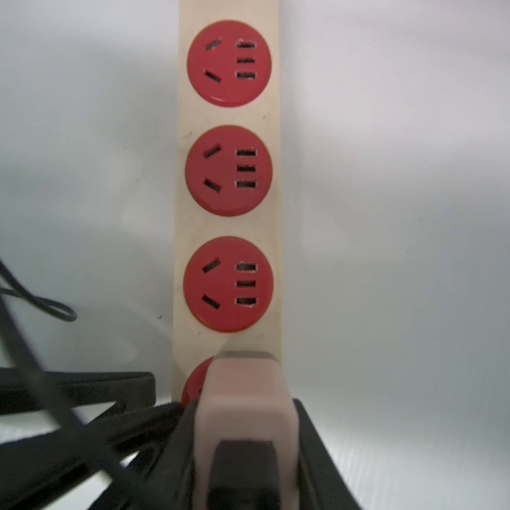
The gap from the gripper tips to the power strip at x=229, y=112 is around 11.0 centimeters.
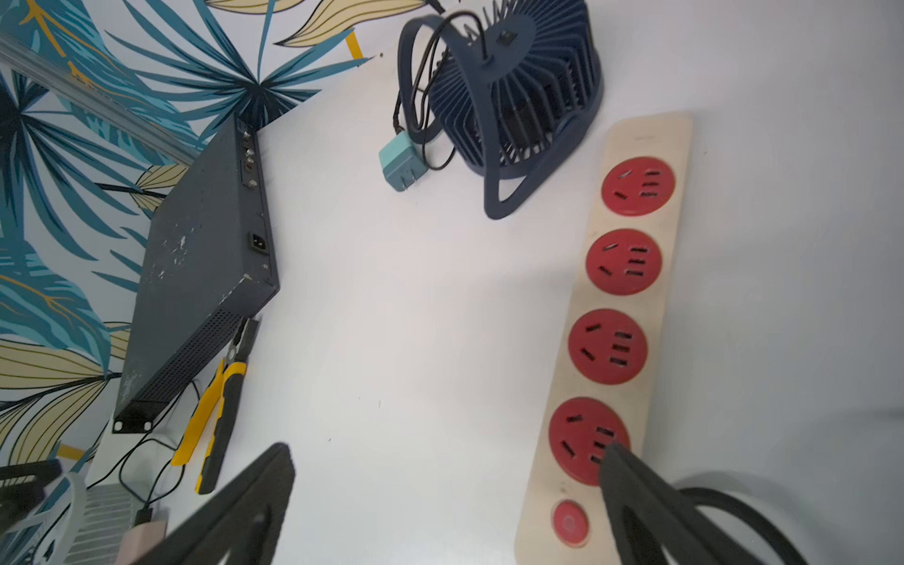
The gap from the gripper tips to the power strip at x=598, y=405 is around 10.2 centimeters.
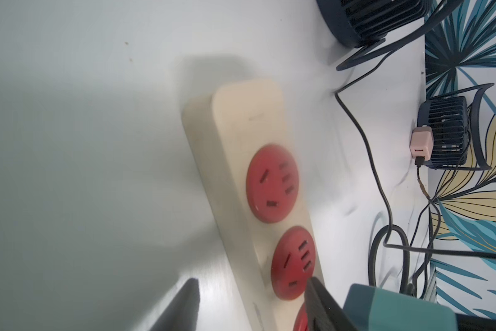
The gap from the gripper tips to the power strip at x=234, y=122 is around 6.9 centimeters.
